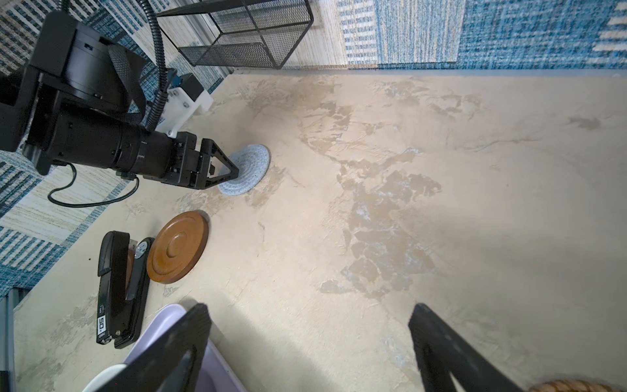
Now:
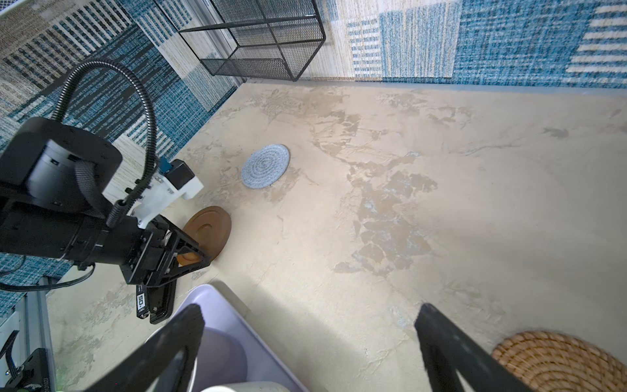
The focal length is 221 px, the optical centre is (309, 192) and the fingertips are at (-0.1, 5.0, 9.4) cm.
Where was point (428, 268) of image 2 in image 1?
[432, 290]
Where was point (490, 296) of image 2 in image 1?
[510, 330]
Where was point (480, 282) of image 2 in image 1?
[496, 310]
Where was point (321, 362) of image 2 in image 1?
out of view
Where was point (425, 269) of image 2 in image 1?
[427, 291]
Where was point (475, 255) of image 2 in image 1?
[489, 275]
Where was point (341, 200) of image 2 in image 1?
[330, 205]
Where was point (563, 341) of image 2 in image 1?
out of view
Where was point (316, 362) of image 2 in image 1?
out of view
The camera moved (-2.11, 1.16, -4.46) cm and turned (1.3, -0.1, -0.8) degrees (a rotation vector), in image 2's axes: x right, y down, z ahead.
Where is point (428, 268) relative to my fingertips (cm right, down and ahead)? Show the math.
In image 1: (432, 290)
Lens distortion: small
With the camera's turn undone = (432, 290) rotated by (-1.3, 0.1, 0.8) degrees = (432, 298)
Disparity in y = 298 − 268 = 30 px
Pixels from centre = 298 − 192 = 106 px
Depth = (focal length × move down − pixels from centre × move ahead) ÷ disparity = (221 × 1.16 − 106 × (-4.46)) ÷ 30 = (256.36 − (-472.76)) ÷ 30 = 729.12 ÷ 30 = 24.3 cm
Right of the camera ≈ 13.1 cm
Down from the camera ≈ 7.7 cm
From the fingertips = (right, down, depth) − fingertips = (13.1, 7.7, 24.3) − (-0.1, 5.0, 9.4) = (13.2, 2.7, 14.9) cm
Is that point where the fingertips would close? no
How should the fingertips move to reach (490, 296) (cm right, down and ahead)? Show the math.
In image 1: (510, 330)
Lens distortion: small
With the camera's turn undone = (510, 330) rotated by (-1.3, 0.1, 0.8) degrees = (512, 340)
Disparity in y = 340 − 296 = 44 px
Pixels from centre = 340 − 192 = 148 px
Depth = (focal length × move down − pixels from centre × move ahead) ÷ disparity = (221 × 1.16 − 148 × (-4.46)) ÷ 44 = (256.36 − (-660.08)) ÷ 44 = 916.44 ÷ 44 = 20.8 cm
Right of the camera ≈ 17.1 cm
Down from the camera ≈ 9.2 cm
From the fingertips = (right, down, depth) − fingertips = (17.1, 9.2, 20.8) − (-0.1, 5.0, 9.4) = (17.2, 4.2, 11.4) cm
Is that point where the fingertips would close? no
